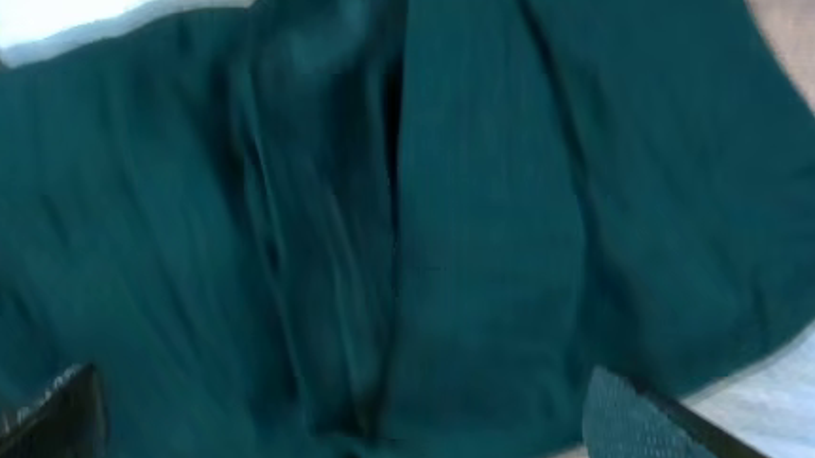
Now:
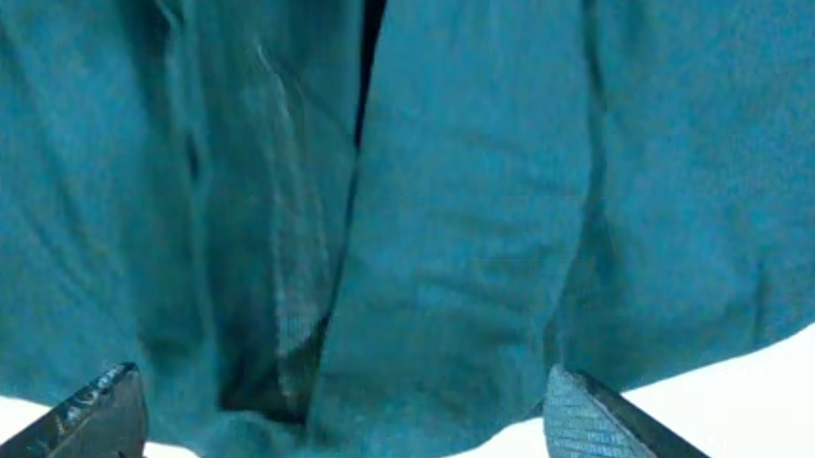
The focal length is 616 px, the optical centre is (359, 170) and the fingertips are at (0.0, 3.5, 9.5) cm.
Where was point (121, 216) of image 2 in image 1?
[226, 314]
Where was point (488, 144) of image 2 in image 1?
[496, 215]
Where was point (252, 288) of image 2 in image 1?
[329, 352]
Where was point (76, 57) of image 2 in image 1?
[181, 194]
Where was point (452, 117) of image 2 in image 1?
[464, 197]
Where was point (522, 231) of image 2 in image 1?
[534, 279]
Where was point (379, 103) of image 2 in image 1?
[406, 195]
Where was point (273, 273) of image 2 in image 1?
[342, 336]
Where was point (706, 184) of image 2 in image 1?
[687, 221]
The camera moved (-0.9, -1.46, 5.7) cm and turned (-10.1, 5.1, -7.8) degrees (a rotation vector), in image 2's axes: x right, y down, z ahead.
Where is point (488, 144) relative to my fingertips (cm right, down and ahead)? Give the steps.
Match in image 1: (496, 215)
Lens distortion: small
Corrected for the turn = (496, 215) rotated by (10.1, -5.1, 7.8) degrees = (440, 121)
Shift in x = 440 - 488 = -48 px
Pixels from centre = 440 - 359 = 81 px
Depth = (focal length * move right - pixels from centre * move ahead) / shift = (616 * (-0.9) - 81 * 5.7) / (-48) = (-554.4 - 461.7) / (-48) = -1016.1 / (-48) = 21.2 cm
Right of the camera = (x - centre x) * depth / focal length = (488 - 359) * 21.2 / 616 = 4.4 cm
Down from the camera = (y - centre y) * depth / focal length = (144 - 170) * 21.2 / 616 = -0.9 cm
Offset = (right, down, depth) - fingertips = (4.4, -0.9, 21.2) - (0.0, 3.5, 9.5) = (4.4, -4.4, 11.7) cm
Would closing now pinch that exact spot? no
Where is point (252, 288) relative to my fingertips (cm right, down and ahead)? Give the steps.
Match in image 1: (329, 352)
Lens distortion: small
Corrected for the turn = (329, 352) rotated by (10.1, -5.1, 7.8) degrees = (259, 231)
Shift in y = 231 - 288 = -57 px
Pixels from centre = 231 - 170 = 61 px
Depth = (focal length * move down - pixels from centre * move ahead) / shift = (616 * (-1.46) - 61 * 5.7) / (-57) = (-899.36 - 347.7) / (-57) = -1247.06 / (-57) = 21.9 cm
Right of the camera = (x - centre x) * depth / focal length = (252 - 359) * 21.9 / 616 = -3.8 cm
Down from the camera = (y - centre y) * depth / focal length = (288 - 170) * 21.9 / 616 = 4.2 cm
Offset = (right, down, depth) - fingertips = (-3.8, 4.2, 21.9) - (0.0, 3.5, 9.5) = (-3.8, 0.7, 12.4) cm
Would closing now pinch that exact spot? no
